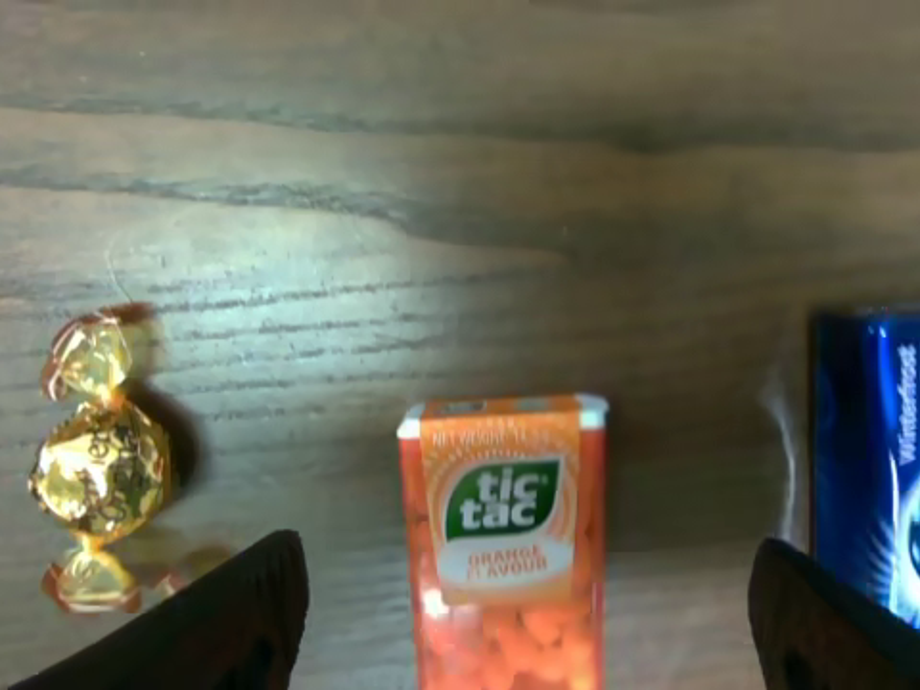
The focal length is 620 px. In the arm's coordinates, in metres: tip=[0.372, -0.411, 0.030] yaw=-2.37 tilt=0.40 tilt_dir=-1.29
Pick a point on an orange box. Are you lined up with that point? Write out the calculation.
Orange box: at (501, 508)
Going straight down, the gripper lands at: (505, 532)
Gap right in the image ≈ -0.001 m
Gap up in the image ≈ 0.005 m
Image right, in the arm's axes = (cos(yaw), sin(yaw)) = (cos(-2.37), sin(-2.37)) = (-0.717, -0.697)
Image up, in the arm's axes = (-sin(yaw), cos(yaw)) = (0.697, -0.717)
Move = gap right × image right + gap up × image up = -0.001 × (-0.717, -0.697) + 0.005 × (0.697, -0.717) = (0.004, -0.003) m
New position = tip + move = (0.372, -0.411) + (0.004, -0.003) = (0.376, -0.414) m
Length of the move = √(0.004² + (-0.003)²) = 0.005 m
Lined up (within 0.02 m)? 0.005 < 0.02, so yes
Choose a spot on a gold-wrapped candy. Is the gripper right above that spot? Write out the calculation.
Gold-wrapped candy: at (96, 470)
Going straight down, the gripper lands at: (505, 532)
Gap right in the image ≈ -0.074 m
Gap up in the image ≈ 0.010 m
Image right, in the arm's axes = (cos(yaw), sin(yaw)) = (cos(-2.37), sin(-2.37)) = (-0.717, -0.697)
Image up, in the arm's axes = (-sin(yaw), cos(yaw)) = (0.697, -0.717)
Move = gap right × image right + gap up × image up = -0.074 × (-0.717, -0.697) + 0.010 × (0.697, -0.717) = (0.060, 0.044) m
New position = tip + move = (0.372, -0.411) + (0.060, 0.044) = (0.432, -0.367) m
Length of the move = √(0.060² + 0.044²) = 0.074 m
Lined up (within 0.02 m)? 0.074 ≥ 0.02, so no
